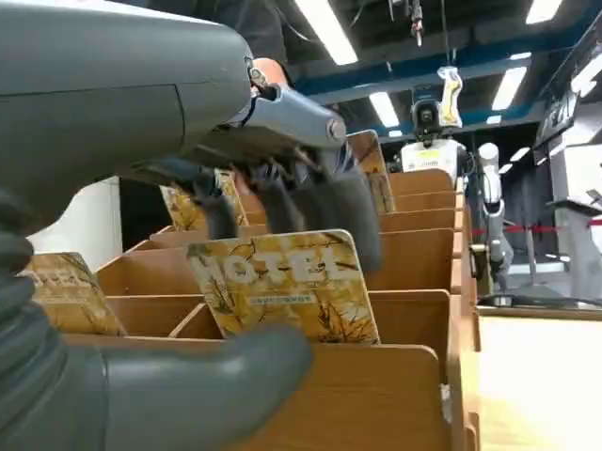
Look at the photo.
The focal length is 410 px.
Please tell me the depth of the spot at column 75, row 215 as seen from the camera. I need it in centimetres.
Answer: 67 cm.
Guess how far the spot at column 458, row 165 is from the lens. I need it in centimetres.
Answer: 189 cm.
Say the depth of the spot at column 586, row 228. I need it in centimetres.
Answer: 265 cm.
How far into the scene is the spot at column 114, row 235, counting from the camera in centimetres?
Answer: 75 cm.
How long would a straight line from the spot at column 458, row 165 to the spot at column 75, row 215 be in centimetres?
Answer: 166 cm.
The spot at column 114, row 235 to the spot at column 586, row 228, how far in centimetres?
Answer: 292 cm.
